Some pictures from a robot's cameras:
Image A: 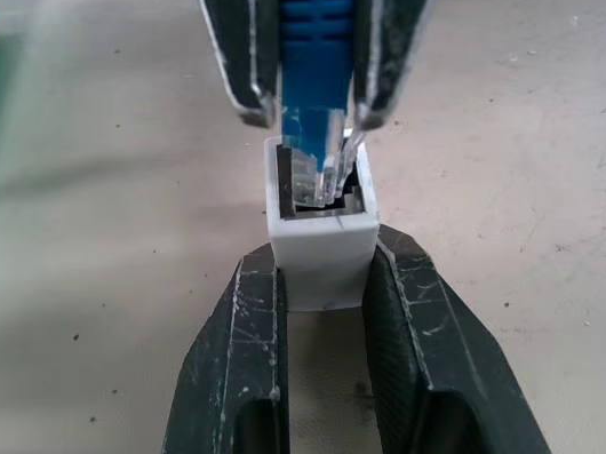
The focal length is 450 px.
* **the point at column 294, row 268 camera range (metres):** 0.082
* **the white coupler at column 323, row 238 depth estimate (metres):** 0.076
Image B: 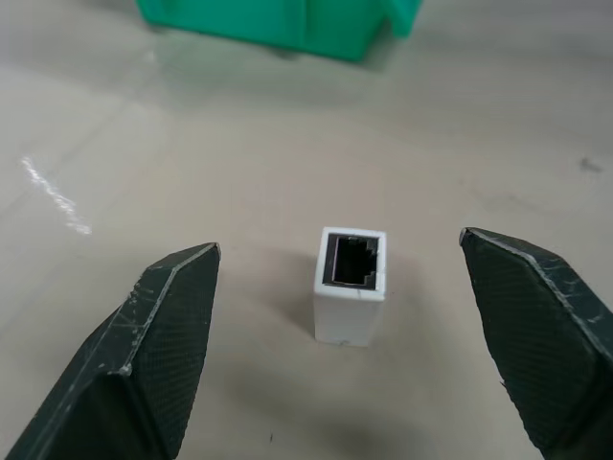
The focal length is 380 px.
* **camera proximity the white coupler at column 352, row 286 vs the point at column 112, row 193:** white coupler at column 352, row 286
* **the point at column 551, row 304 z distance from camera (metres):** 0.065
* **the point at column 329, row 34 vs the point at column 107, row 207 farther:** point at column 329, row 34
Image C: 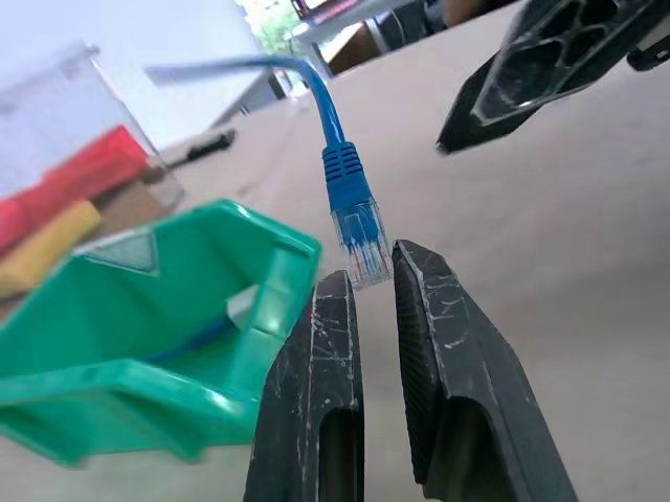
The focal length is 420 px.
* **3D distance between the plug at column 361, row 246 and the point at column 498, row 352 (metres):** 0.049
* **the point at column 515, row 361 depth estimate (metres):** 0.062
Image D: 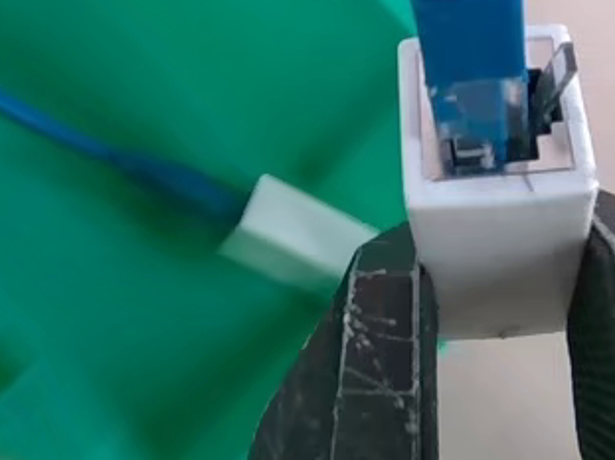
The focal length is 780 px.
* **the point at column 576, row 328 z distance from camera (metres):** 0.085
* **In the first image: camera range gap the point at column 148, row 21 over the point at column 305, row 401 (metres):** 0.062
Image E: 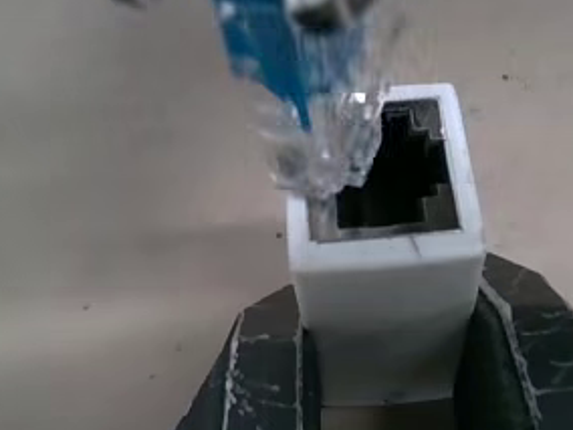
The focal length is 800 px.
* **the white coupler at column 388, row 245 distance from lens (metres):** 0.075
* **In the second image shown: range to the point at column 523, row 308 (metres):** 0.073
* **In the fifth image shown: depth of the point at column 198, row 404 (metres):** 0.071
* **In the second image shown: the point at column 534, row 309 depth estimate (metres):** 0.069
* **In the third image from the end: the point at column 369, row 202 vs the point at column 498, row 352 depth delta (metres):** 0.049
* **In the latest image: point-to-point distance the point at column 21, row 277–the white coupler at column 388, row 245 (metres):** 0.061
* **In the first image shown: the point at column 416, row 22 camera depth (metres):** 0.053
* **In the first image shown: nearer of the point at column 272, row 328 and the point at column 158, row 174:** point at column 272, row 328
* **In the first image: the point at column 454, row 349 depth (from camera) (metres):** 0.063
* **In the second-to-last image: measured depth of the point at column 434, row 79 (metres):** 0.072
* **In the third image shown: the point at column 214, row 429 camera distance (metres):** 0.185
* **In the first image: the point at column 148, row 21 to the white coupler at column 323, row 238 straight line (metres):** 0.116
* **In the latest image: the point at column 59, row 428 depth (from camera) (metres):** 0.101
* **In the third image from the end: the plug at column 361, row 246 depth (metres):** 0.104
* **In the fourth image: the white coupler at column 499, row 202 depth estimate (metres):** 0.075
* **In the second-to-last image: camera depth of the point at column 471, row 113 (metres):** 0.073
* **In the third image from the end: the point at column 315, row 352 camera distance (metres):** 0.065
